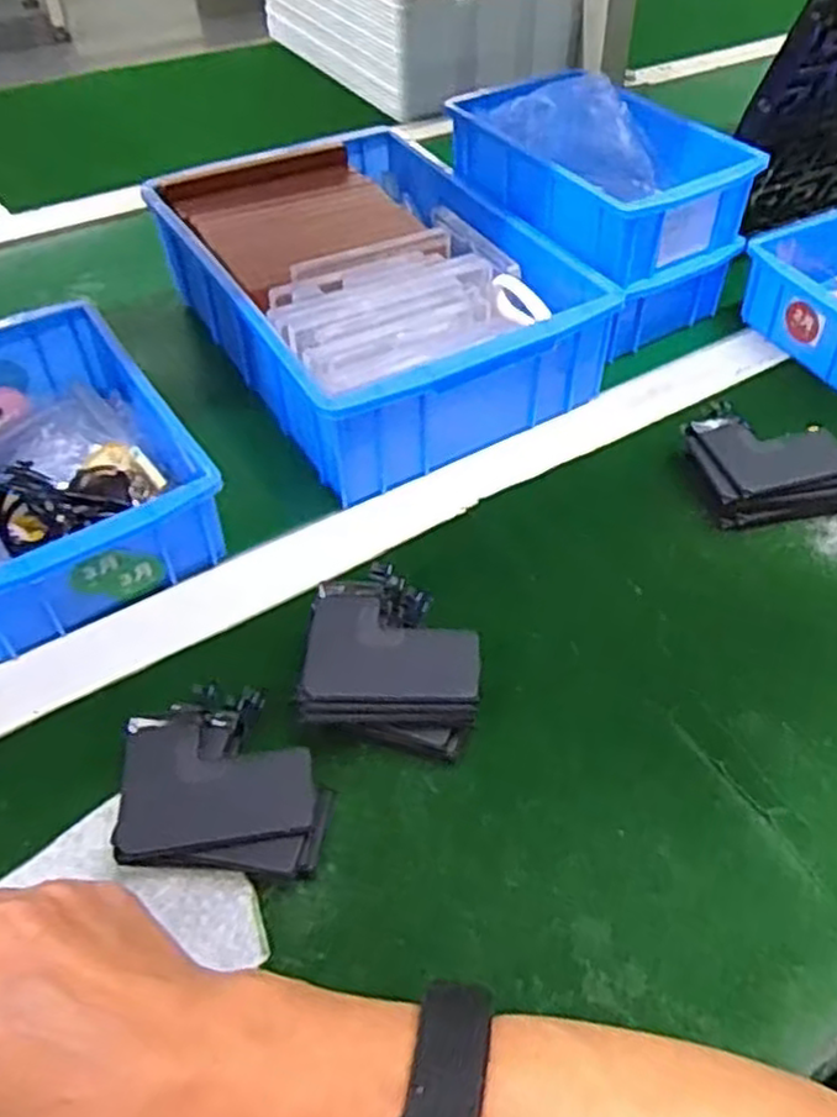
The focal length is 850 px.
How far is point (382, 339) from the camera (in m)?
0.532
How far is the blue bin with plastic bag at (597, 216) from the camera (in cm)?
59.3
